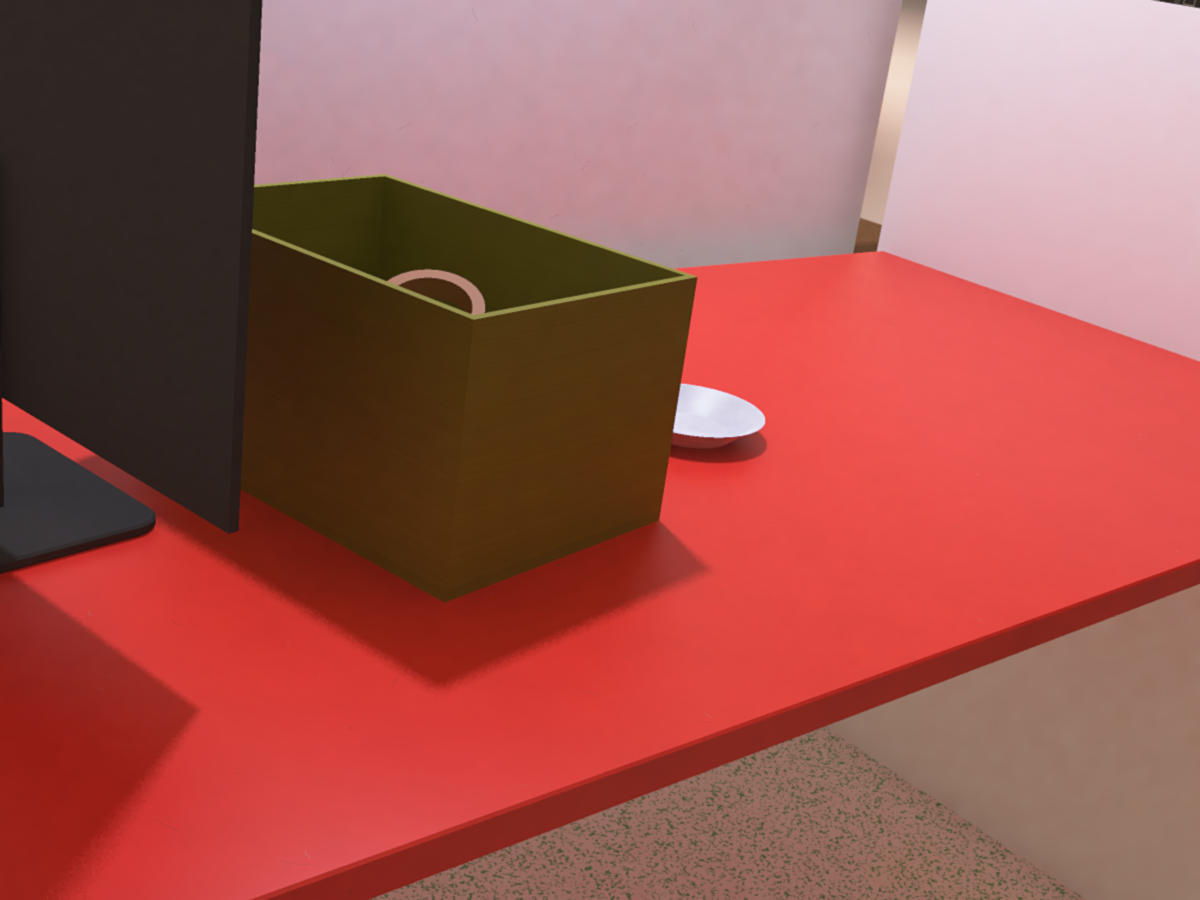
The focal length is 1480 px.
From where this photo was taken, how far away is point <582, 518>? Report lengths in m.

1.202 meters

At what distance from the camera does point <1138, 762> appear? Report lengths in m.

2.197 meters

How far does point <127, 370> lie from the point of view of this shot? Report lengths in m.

0.982 meters

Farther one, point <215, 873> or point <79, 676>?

point <79, 676>

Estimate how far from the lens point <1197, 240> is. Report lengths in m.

2.015 meters

